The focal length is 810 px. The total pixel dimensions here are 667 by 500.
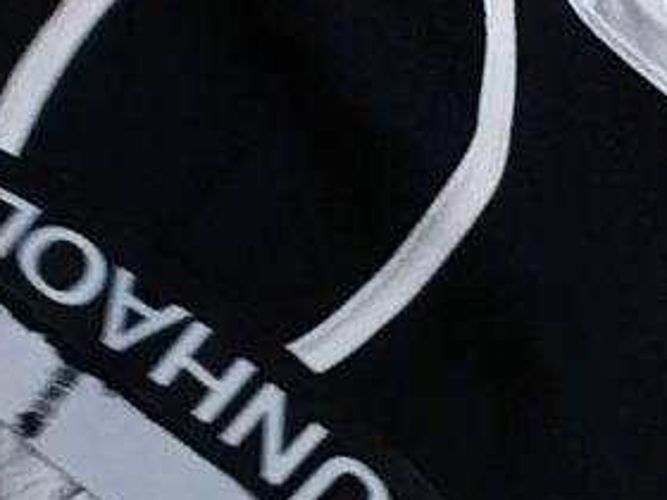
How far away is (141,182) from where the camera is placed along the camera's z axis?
19.3 centimetres

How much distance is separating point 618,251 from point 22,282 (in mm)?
150

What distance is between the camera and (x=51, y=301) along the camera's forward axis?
18.0 centimetres

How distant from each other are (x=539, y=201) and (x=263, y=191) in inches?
2.83

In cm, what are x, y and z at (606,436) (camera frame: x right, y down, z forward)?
(6.7, 4.5, 18.9)

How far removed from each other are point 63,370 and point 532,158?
13.1 centimetres

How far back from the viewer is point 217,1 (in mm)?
213

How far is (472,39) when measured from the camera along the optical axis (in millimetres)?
224

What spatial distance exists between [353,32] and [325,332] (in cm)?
8.3

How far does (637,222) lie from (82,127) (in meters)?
0.147

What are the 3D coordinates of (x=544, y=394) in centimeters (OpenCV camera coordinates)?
(5.1, 3.5, 19.0)

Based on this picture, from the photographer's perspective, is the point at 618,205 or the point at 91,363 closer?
the point at 91,363

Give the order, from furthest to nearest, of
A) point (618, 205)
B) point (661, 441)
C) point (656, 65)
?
point (656, 65) → point (618, 205) → point (661, 441)

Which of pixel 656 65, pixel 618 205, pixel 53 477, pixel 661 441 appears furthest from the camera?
pixel 656 65

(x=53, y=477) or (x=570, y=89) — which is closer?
(x=53, y=477)

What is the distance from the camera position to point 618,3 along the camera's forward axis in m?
0.240

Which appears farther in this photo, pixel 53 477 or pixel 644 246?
pixel 644 246

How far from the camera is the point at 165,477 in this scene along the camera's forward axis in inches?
6.81

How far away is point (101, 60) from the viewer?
20.3 cm

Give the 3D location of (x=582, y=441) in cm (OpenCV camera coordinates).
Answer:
(6.1, 4.6, 18.7)

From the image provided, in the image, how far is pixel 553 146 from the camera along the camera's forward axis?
216mm

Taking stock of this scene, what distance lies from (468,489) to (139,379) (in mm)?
79

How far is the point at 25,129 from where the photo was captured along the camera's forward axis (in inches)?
7.63
